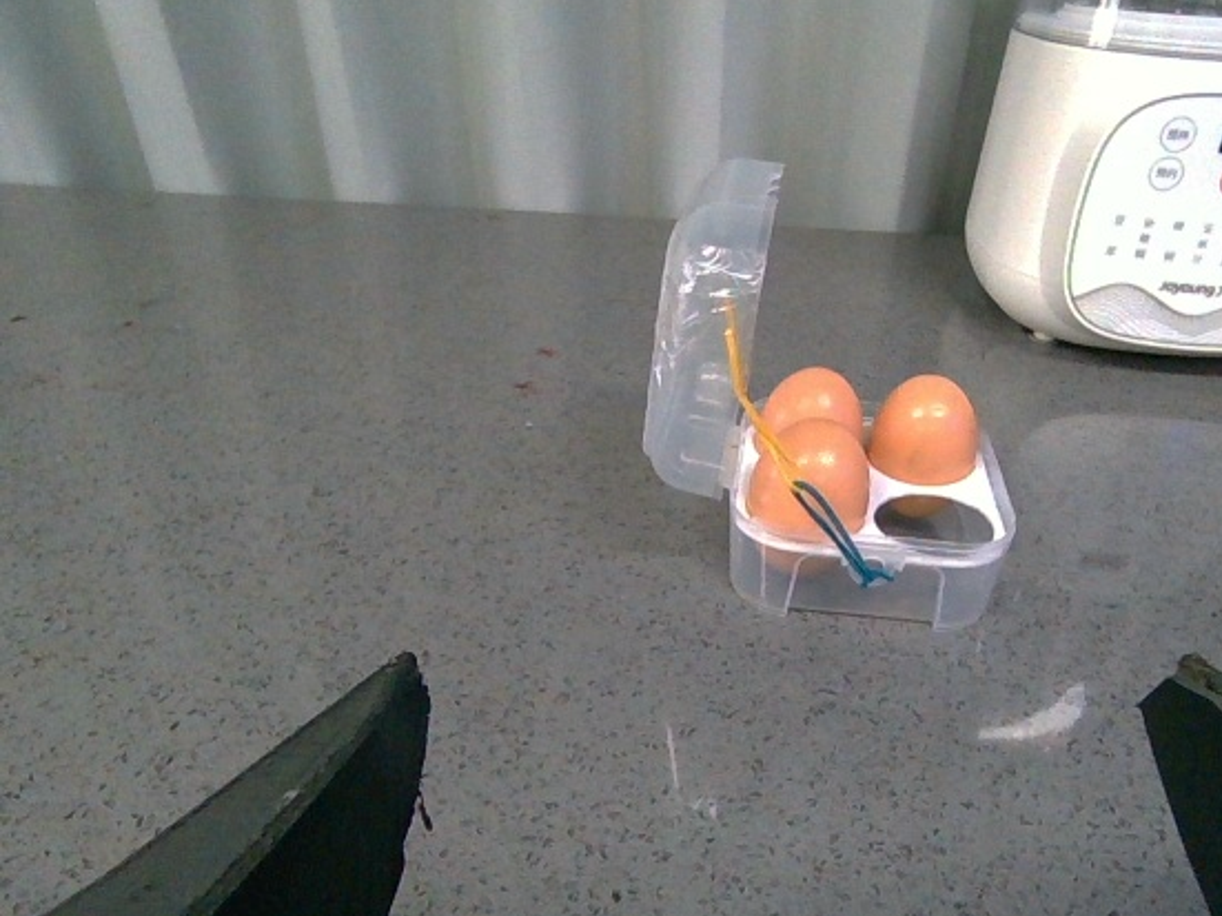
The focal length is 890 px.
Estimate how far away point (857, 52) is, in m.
0.683
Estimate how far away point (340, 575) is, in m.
0.323
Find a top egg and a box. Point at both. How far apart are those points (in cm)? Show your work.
Top egg: pixel (923, 431), depth ≈ 32.9 cm
Box: pixel (943, 560), depth ≈ 29.3 cm
Offset across the image ≈ 4.5 cm
Depth offset = 32.9 - 29.3 = 3.6 cm
Total distance = √(offset across the image² + depth offset²) = √(4.5² + 3.6²) = 5.8 cm
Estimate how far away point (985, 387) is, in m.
0.491
